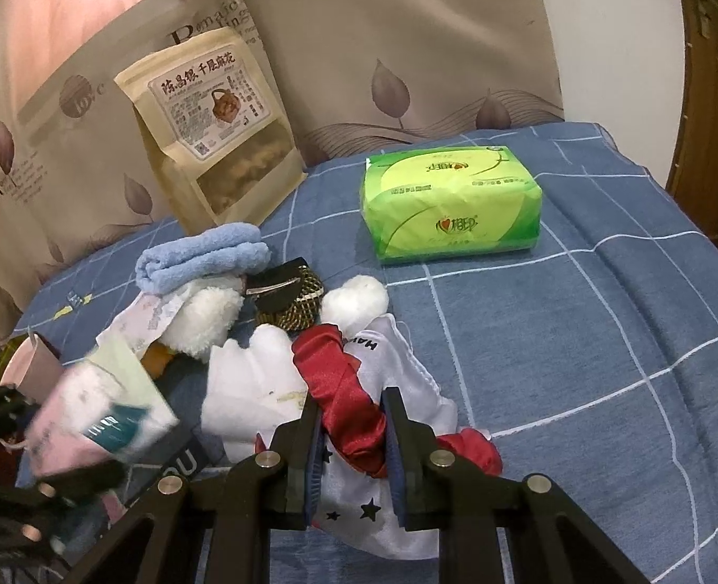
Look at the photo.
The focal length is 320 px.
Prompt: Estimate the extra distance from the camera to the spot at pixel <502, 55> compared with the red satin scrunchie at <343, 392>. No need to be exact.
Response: 23 cm

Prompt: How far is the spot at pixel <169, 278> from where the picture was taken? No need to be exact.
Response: 20 cm

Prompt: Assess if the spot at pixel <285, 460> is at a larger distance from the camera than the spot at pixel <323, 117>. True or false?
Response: False

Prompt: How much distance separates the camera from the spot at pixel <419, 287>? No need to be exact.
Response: 24 cm

